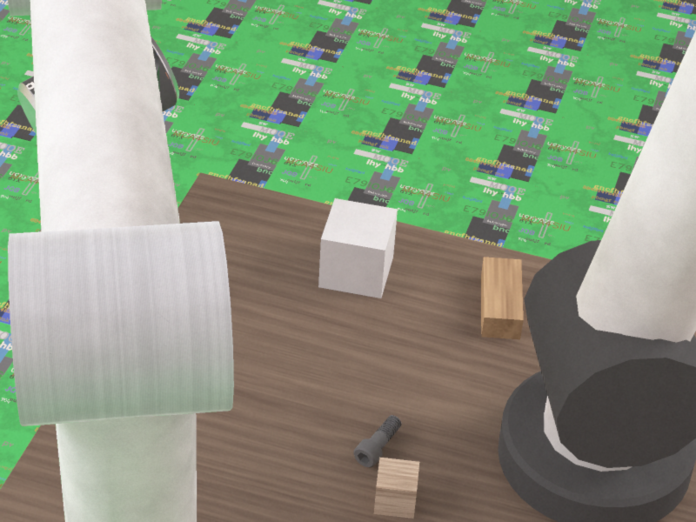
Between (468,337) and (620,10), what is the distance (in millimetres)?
2067

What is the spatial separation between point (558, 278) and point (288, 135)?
1808mm

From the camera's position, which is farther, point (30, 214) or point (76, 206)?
point (30, 214)

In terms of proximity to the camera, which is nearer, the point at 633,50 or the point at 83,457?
the point at 83,457

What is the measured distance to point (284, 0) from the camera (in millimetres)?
3295

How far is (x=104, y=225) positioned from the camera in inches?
33.37

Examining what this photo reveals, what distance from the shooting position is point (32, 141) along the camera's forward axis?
2941mm

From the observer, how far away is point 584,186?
2922 millimetres

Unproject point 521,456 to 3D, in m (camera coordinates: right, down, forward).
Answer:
(0.123, 0.139, 1.240)

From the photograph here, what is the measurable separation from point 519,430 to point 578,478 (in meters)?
0.06

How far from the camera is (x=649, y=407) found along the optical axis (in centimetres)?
116.7

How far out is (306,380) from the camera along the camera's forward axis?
4.377ft

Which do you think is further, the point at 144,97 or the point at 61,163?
the point at 144,97

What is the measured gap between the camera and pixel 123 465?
865 mm

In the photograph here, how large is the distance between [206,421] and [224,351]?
500 millimetres

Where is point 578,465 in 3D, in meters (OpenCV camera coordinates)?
(0.164, 0.145, 1.236)

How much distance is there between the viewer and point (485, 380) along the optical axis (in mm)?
1343
